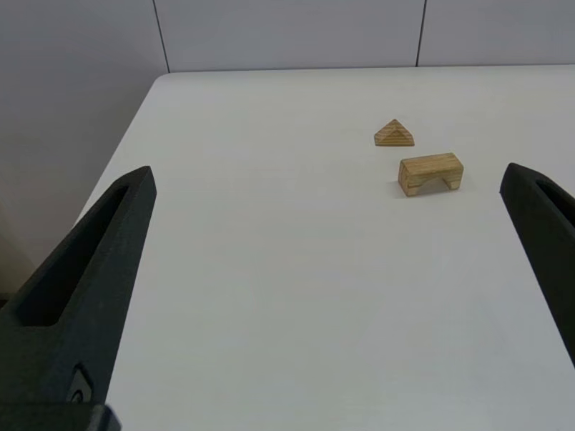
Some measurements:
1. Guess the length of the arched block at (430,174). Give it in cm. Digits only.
6.8
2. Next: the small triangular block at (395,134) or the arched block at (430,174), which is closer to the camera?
arched block
